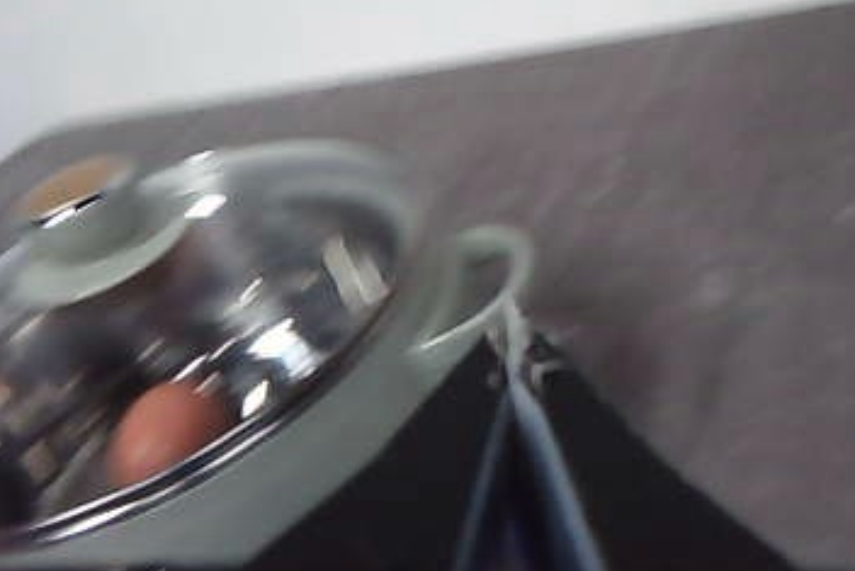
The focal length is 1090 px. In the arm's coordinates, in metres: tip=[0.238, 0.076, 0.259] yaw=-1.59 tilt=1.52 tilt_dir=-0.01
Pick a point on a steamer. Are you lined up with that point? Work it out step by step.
Steamer: pixel (353, 419)
Where the gripper would land, going straight down: below the picture
Error right in the picture ≈ -0.087 m
Error up in the picture ≈ 0.177 m
Picture right, in the arm's axes = (cos(yaw), sin(yaw)) = (cos(-1.59), sin(-1.59)) = (-0.019, -1.000)
Picture up, in the arm's axes = (-sin(yaw), cos(yaw)) = (1.000, -0.019)
Move = error right × picture right + error up × picture up = -0.087 × (-0.019, -1.000) + 0.177 × (1.000, -0.019) = (0.179, 0.084) m
Goal = tip + move = (0.238, 0.076) + (0.179, 0.084) = (0.417, 0.160) m
Length of the move = √(0.179² + 0.084²) = 0.198 m
Lined up (within 0.02 m)? 0.198 ≥ 0.02, so no
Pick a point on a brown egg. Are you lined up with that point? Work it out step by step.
Brown egg: pixel (161, 428)
Where the gripper would land, going straight down: below the picture
Error right in the picture ≈ -0.190 m
Error up in the picture ≈ 0.246 m
Picture right, in the arm's axes = (cos(yaw), sin(yaw)) = (cos(-1.59), sin(-1.59)) = (-0.019, -1.000)
Picture up, in the arm's axes = (-sin(yaw), cos(yaw)) = (1.000, -0.019)
Move = error right × picture right + error up × picture up = -0.190 × (-0.019, -1.000) + 0.246 × (1.000, -0.019) = (0.250, 0.185) m
Goal = tip + move = (0.238, 0.076) + (0.250, 0.185) = (0.488, 0.261) m
Length of the move = √(0.250² + 0.185²) = 0.311 m
Lined up (within 0.02 m)? 0.311 ≥ 0.02, so no
